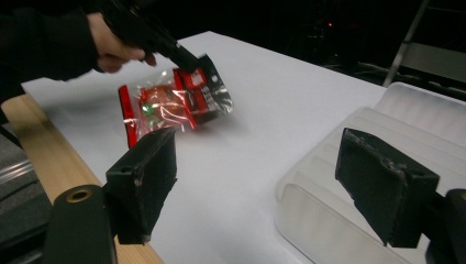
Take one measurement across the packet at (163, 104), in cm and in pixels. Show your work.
Actual span ~ 15.0 cm
Edge pixels: (125, 119), (223, 82)
Apparent span = sqrt((223 - 125)**2 + (119 - 82)**2) = 105 px
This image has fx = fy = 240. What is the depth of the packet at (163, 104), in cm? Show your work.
Depth = focal length * actual span / apparent span = 240 * 15.0 / 105 = 34.3 cm
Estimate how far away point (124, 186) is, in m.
0.065
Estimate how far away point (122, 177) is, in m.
0.064
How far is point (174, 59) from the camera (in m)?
0.337
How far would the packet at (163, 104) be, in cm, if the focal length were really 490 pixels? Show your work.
Depth = focal length * actual span / apparent span = 490 * 15.0 / 105 = 70.0 cm
